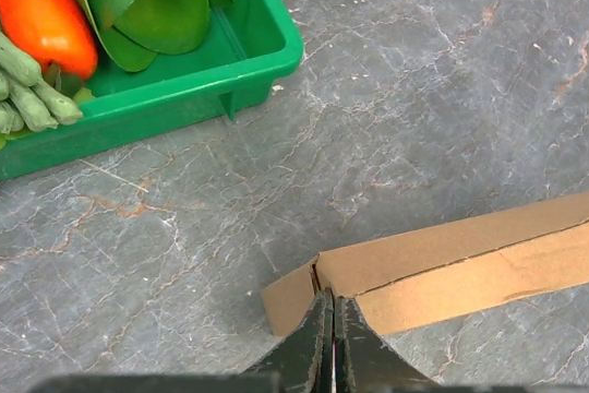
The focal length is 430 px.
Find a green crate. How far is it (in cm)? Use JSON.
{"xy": [252, 45], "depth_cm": 30.2}
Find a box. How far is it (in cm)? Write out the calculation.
Location: (424, 276)
Edges: (468, 219), (488, 307)
Apparent size = sqrt((488 - 468)^2 + (307 - 219)^2) = 90 px
True size ≈ 3.7 cm
Distance from the camera = focal length * true size / apparent size = 430 * 3.7 / 90 = 17.7 cm
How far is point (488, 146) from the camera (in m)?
0.364
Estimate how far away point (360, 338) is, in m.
0.101
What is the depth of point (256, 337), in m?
0.270
